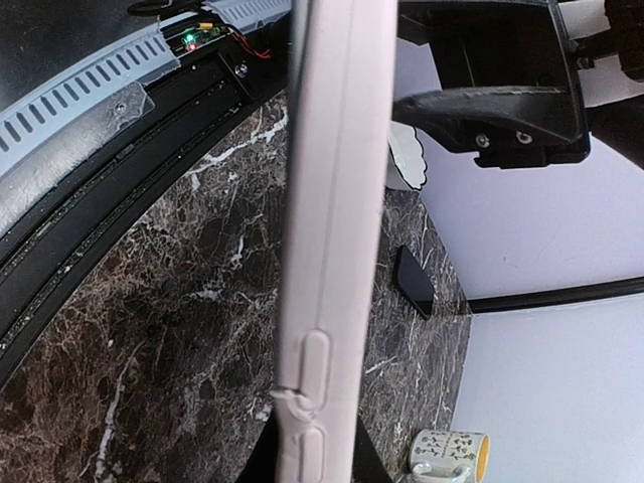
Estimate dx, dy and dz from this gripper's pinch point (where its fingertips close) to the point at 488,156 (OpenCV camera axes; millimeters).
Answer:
(91, -96, 65)

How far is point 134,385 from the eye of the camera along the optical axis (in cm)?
20.6

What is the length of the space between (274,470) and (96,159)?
0.233m

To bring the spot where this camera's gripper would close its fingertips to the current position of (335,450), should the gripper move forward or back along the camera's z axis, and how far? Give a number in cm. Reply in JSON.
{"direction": "back", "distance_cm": 4.4}

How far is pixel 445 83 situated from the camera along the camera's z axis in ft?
0.501

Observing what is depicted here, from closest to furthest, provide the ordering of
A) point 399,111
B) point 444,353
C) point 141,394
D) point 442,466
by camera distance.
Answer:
point 399,111
point 141,394
point 442,466
point 444,353

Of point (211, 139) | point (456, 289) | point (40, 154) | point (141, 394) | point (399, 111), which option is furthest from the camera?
point (456, 289)

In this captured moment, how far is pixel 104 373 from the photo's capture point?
0.191 meters

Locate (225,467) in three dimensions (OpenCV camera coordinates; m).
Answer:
(-0.074, 0.192, 0.244)

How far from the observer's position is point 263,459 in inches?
2.52

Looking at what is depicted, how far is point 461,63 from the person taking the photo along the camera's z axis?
142 millimetres

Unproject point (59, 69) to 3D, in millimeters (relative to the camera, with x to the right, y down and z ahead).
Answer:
(-187, -127, 185)

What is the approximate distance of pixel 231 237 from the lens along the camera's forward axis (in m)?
0.295

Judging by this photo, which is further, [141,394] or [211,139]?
[211,139]

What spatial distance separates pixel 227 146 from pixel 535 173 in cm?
56.4

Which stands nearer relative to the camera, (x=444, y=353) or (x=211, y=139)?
(x=211, y=139)

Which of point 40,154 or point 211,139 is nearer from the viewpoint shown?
point 40,154

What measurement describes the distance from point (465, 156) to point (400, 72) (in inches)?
7.85

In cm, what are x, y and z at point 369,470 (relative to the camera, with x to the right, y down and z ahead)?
(1.2, 4.9, 6.3)

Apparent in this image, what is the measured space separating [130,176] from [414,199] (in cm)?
50.1

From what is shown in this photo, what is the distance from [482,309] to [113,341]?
2.863ft

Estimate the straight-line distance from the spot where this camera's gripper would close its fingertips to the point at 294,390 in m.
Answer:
0.054

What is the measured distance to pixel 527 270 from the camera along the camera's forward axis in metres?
0.721

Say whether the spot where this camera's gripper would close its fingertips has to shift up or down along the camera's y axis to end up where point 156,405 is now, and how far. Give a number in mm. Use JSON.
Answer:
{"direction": "down", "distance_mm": 67}

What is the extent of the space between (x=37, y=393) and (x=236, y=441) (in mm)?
169

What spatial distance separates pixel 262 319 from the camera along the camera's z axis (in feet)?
1.004

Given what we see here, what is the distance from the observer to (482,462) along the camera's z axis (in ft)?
1.449
